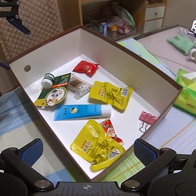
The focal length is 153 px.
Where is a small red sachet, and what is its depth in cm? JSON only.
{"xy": [111, 131], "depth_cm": 32.8}
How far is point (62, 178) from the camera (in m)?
0.290
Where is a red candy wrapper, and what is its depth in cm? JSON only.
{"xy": [86, 67], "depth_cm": 44.3}
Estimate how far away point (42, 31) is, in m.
0.888
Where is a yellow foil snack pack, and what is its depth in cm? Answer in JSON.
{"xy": [111, 94], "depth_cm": 38.7}
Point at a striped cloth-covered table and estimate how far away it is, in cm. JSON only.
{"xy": [189, 135], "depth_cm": 31.8}
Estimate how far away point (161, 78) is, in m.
0.298
